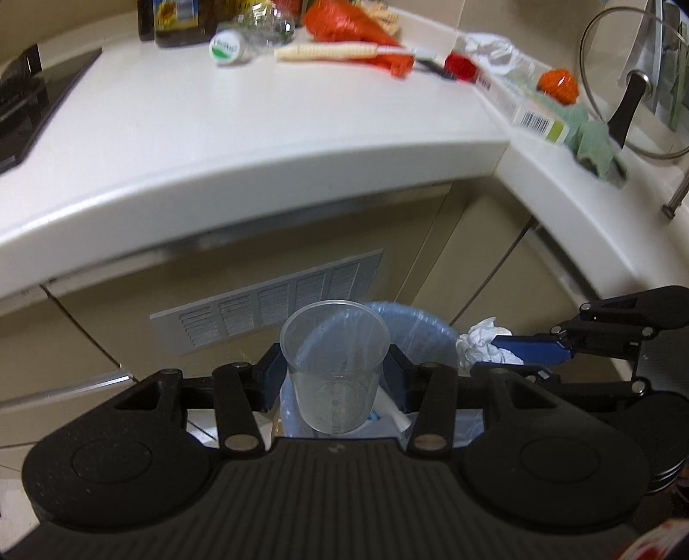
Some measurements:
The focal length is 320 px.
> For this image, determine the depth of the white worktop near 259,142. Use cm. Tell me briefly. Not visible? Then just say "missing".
About 16.5 cm.
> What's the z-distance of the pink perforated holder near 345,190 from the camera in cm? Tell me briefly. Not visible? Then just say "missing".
missing
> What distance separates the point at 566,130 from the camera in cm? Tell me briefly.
Somewhere near 24.6 cm.
